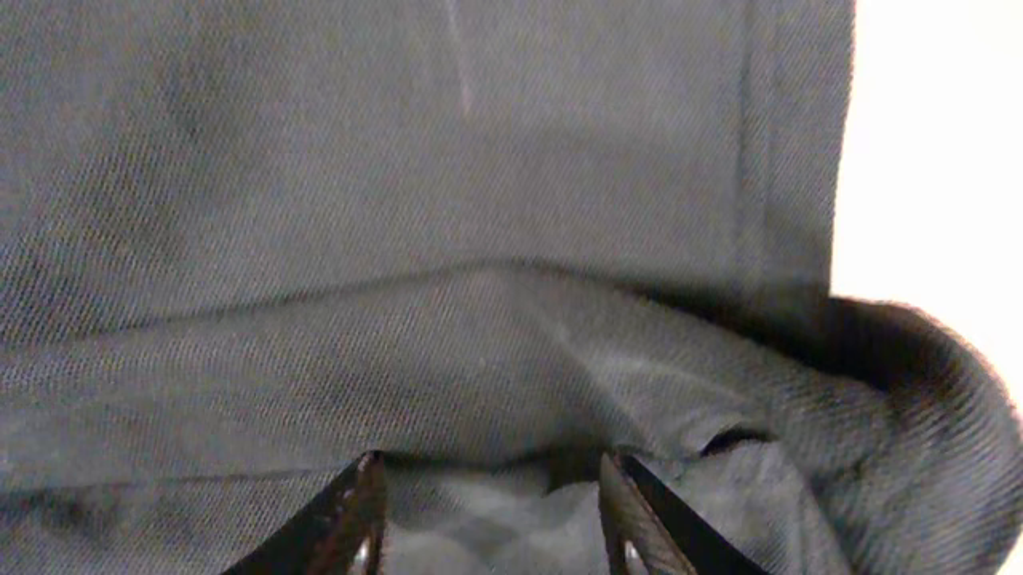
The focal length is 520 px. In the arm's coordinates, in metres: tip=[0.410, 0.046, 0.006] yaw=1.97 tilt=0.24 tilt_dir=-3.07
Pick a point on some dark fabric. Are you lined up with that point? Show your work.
Dark fabric: pixel (424, 230)
Where the gripper would land: (500, 436)
Error right in the picture ≈ -0.015 m
Error up in the picture ≈ 0.043 m
Picture right, in the arm's axes = (cos(yaw), sin(yaw)) = (cos(1.97), sin(1.97)) = (-0.389, 0.921)
Picture up, in the arm's axes = (-sin(yaw), cos(yaw)) = (-0.921, -0.389)
Move = error right × picture right + error up × picture up = -0.015 × (-0.389, 0.921) + 0.043 × (-0.921, -0.389) = (-0.034, -0.031) m
New position = tip + move = (0.410, 0.046) + (-0.034, -0.031) = (0.376, 0.015) m
Length of the move = √((-0.034)² + (-0.031)²) = 0.046 m
Lined up (within 0.02 m)? 0.046 ≥ 0.02, so no
